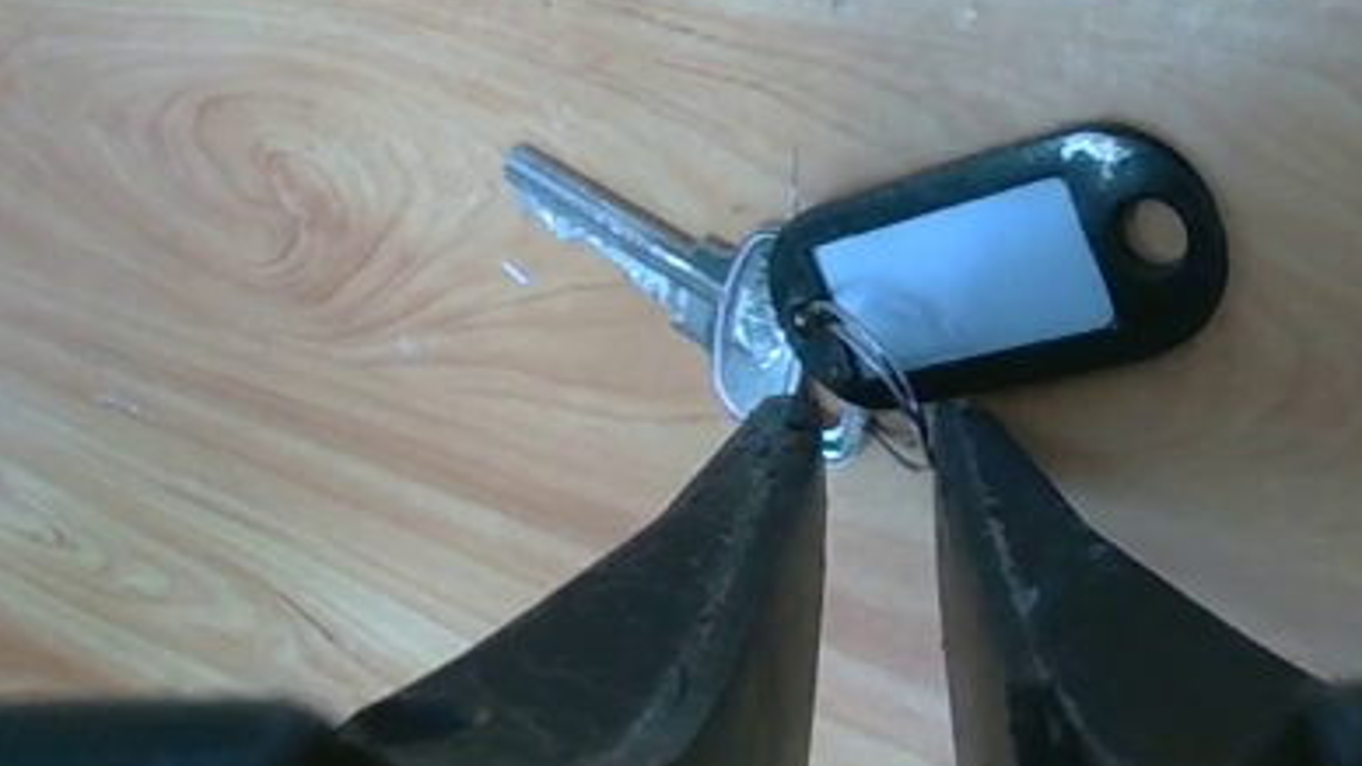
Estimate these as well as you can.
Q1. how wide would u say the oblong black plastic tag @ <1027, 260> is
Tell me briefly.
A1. The real-world width of the oblong black plastic tag @ <1027, 260> is close to 2.1 cm.

